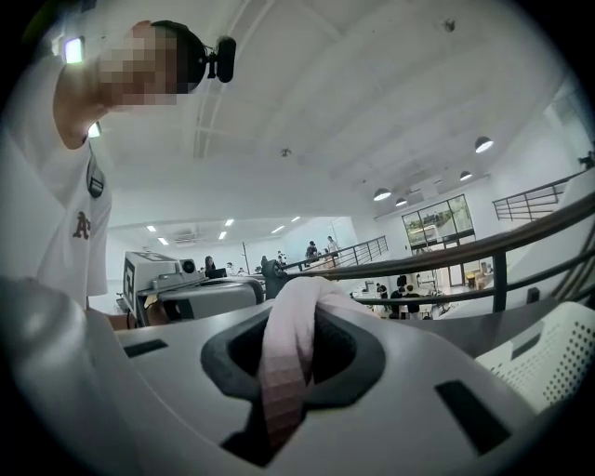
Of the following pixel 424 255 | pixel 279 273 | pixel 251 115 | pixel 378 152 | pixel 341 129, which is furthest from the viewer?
pixel 378 152

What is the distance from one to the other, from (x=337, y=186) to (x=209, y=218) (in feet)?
13.725

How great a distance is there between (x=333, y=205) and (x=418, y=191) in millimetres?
4048

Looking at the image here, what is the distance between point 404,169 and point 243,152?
5.587 m

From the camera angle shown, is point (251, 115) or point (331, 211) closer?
point (251, 115)

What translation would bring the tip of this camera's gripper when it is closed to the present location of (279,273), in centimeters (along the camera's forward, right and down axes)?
(107.2, -15.4, 28.2)

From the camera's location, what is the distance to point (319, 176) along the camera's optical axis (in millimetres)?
4263

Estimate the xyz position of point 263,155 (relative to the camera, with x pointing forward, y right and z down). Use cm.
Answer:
(308.4, -83.7, -194.0)

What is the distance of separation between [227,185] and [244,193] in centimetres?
41.3

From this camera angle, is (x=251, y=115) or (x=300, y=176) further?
(x=300, y=176)

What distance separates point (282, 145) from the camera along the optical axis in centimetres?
292.2

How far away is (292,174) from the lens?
3661 mm

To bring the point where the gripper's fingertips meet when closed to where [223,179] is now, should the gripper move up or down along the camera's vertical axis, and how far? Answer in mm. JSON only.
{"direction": "up", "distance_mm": 1198}

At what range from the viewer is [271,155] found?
3154mm

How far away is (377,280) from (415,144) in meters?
6.115

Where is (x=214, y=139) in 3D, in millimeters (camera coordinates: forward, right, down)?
(2175, -1635, -1866)

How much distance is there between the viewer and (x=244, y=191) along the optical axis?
2867mm

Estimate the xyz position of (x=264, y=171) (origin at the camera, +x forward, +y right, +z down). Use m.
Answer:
(3.167, -0.811, -1.548)

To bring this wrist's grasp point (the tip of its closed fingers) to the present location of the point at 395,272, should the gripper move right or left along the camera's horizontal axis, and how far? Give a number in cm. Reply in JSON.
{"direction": "right", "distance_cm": 51.3}

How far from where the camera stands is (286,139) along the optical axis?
2790 mm

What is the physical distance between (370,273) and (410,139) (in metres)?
4.600

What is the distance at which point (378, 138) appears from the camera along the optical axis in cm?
300.4

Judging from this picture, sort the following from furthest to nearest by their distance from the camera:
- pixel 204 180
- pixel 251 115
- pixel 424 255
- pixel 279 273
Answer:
pixel 204 180
pixel 251 115
pixel 279 273
pixel 424 255

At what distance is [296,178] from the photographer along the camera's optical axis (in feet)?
12.195

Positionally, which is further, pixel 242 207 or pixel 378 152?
pixel 378 152

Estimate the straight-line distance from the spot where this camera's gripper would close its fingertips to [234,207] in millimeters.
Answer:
2970

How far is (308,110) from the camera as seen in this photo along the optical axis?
213.0cm
